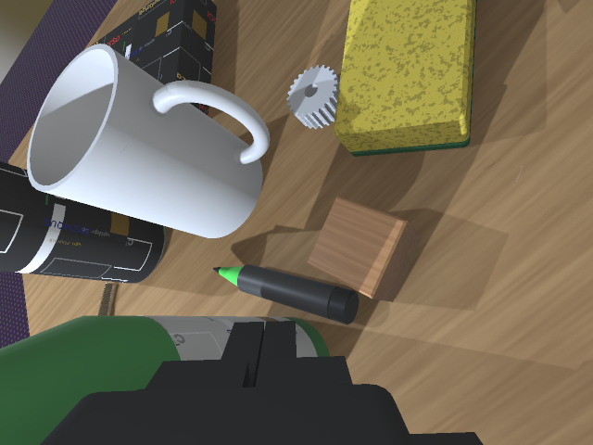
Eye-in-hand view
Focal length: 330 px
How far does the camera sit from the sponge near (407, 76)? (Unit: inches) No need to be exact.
Roughly 6 inches.
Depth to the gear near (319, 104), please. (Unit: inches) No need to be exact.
Roughly 8 inches.
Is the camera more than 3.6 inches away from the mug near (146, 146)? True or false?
True.
